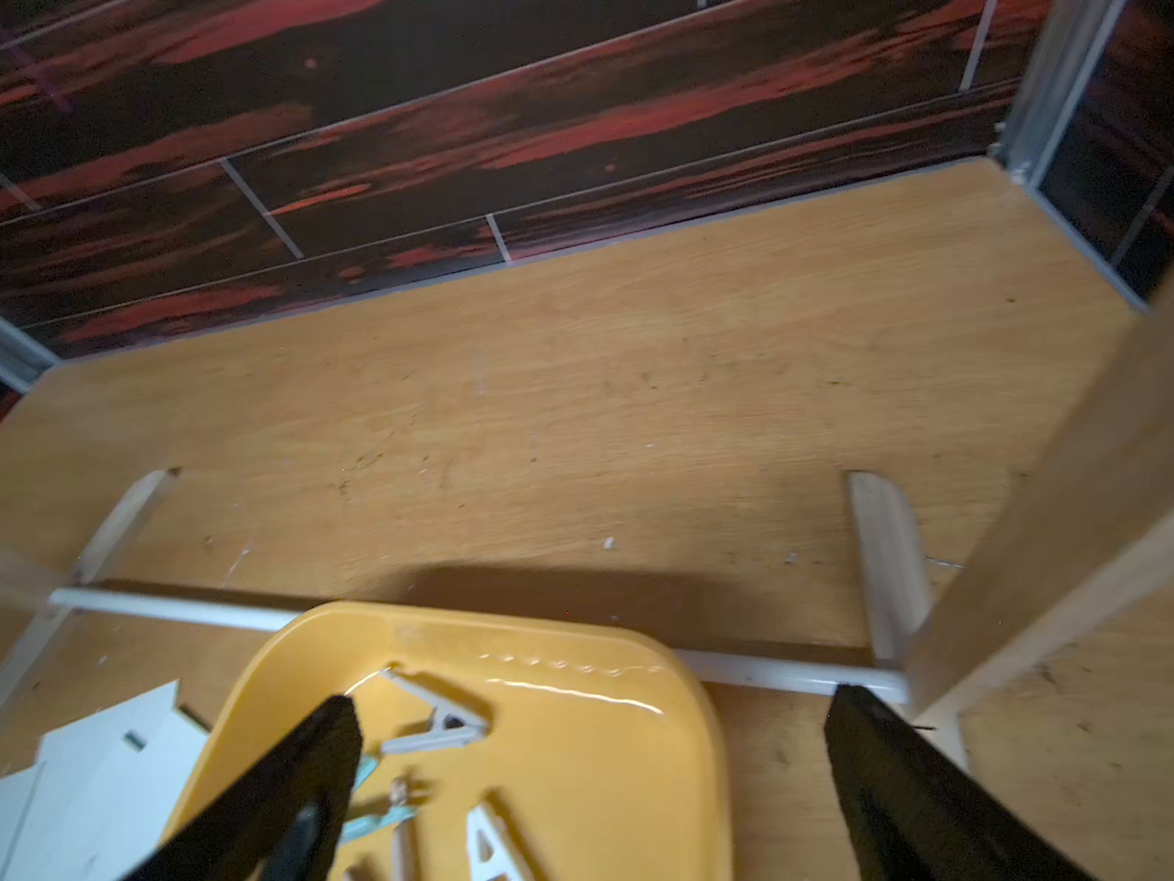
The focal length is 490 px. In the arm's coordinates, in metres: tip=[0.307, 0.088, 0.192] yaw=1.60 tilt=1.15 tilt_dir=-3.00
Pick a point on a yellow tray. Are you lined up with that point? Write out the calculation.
Yellow tray: pixel (599, 766)
Where the gripper would land, going straight down: (677, 802)
Error right in the image ≈ -0.039 m
Error up in the image ≈ 0.014 m
Image right, in the arm's axes = (cos(yaw), sin(yaw)) = (cos(1.60), sin(1.60)) = (-0.029, 1.000)
Image up, in the arm's axes = (-sin(yaw), cos(yaw)) = (-1.000, -0.029)
Move = error right · image right + error up · image up = -0.039 · (-0.029, 1.000) + 0.014 · (-1.000, -0.029) = (-0.013, -0.039) m
New position = tip + move = (0.307, 0.088) + (-0.013, -0.039) = (0.294, 0.049) m
Length of the move = √((-0.013)² + (-0.039)²) = 0.041 m
Lined up (within 0.02 m)? 0.041 ≥ 0.02, so no
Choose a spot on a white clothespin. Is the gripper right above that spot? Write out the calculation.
White clothespin: pixel (456, 726)
Where the gripper would land, going straight down: (677, 802)
Error right in the image ≈ -0.118 m
Error up in the image ≈ 0.032 m
Image right, in the arm's axes = (cos(yaw), sin(yaw)) = (cos(1.60), sin(1.60)) = (-0.029, 1.000)
Image up, in the arm's axes = (-sin(yaw), cos(yaw)) = (-1.000, -0.029)
Move = error right · image right + error up · image up = -0.118 · (-0.029, 1.000) + 0.032 · (-1.000, -0.029) = (-0.029, -0.119) m
New position = tip + move = (0.307, 0.088) + (-0.029, -0.119) = (0.278, -0.031) m
Length of the move = √((-0.029)² + (-0.119)²) = 0.122 m
Lined up (within 0.02 m)? 0.122 ≥ 0.02, so no
